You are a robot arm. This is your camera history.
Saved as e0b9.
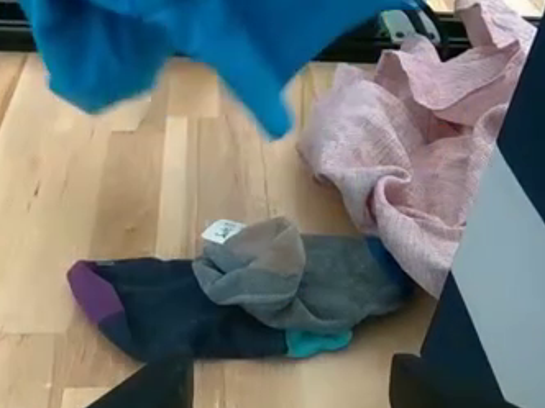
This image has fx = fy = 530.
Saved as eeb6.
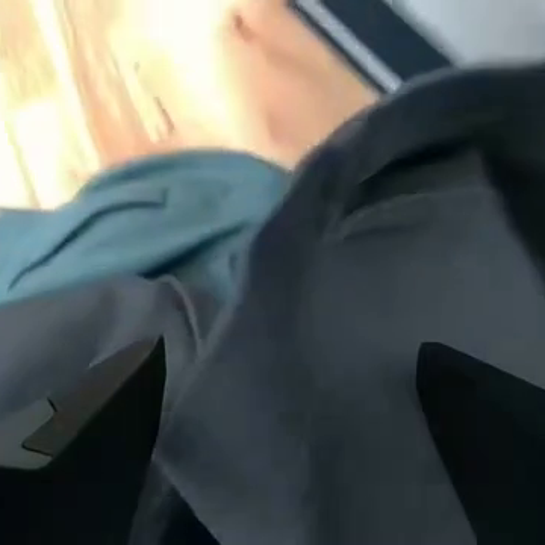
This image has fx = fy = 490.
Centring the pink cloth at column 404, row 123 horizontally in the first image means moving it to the left.
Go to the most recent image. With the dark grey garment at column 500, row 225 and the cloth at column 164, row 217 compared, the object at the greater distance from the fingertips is the cloth.
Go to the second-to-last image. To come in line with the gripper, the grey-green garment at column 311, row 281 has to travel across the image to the left.
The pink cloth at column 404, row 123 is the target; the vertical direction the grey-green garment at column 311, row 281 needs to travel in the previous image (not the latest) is up.
